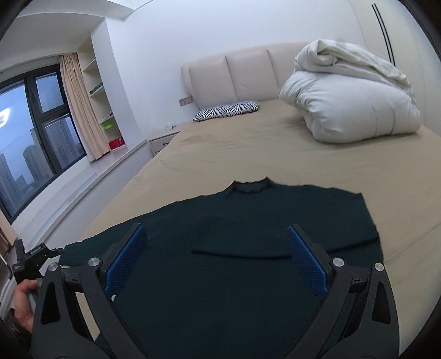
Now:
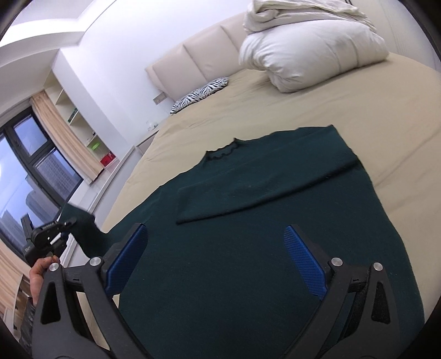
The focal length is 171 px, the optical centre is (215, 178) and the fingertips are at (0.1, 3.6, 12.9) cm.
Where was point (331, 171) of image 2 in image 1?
[354, 241]
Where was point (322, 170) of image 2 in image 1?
[347, 239]
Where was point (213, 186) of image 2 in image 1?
[239, 224]
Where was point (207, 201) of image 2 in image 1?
[231, 238]
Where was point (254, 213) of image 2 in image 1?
[277, 264]
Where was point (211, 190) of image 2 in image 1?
[237, 228]
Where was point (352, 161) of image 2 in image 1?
[373, 237]
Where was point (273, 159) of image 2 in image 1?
[303, 214]
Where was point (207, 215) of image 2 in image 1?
[229, 253]
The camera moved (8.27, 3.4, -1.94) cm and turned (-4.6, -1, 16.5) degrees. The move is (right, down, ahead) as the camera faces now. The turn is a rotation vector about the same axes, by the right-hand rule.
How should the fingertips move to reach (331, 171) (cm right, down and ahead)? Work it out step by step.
In image 1: (354, 241)
Lens distortion: too large to triangulate
Depth ≈ 24.2 cm
Right of the camera ≈ 19.9 cm
Down from the camera ≈ -1.2 cm
Offset = (right, down, depth) - fingertips = (19.9, -1.2, 24.2) - (0.1, 3.6, 12.9) = (19.8, -4.8, 11.3) cm
If I closed now, would that point be between the fingertips? no
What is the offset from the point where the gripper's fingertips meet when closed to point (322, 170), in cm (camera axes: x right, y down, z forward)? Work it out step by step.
In image 1: (347, 239)
Lens distortion: too large to triangulate
Depth ≈ 25.5 cm
Right of the camera ≈ 18.8 cm
Down from the camera ≈ -1.3 cm
Offset = (right, down, depth) - fingertips = (18.8, -1.3, 25.5) - (0.1, 3.6, 12.9) = (18.7, -4.9, 12.6) cm
If I closed now, would that point be between the fingertips? no
